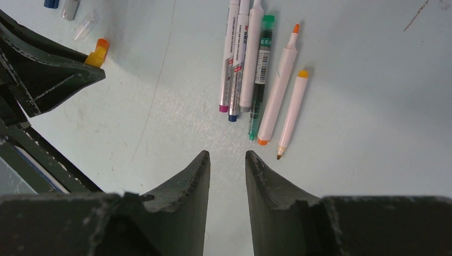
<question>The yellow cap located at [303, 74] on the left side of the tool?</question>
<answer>nope</answer>
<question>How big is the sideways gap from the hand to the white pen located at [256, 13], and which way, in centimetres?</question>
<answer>right by 2.6 cm</answer>
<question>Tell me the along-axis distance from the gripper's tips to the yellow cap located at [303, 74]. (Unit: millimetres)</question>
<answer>79 mm</answer>
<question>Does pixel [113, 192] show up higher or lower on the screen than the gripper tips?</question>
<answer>lower</answer>
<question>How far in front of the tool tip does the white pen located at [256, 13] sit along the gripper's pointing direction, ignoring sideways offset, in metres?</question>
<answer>0.121 m</answer>
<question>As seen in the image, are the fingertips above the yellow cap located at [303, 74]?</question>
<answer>nope</answer>
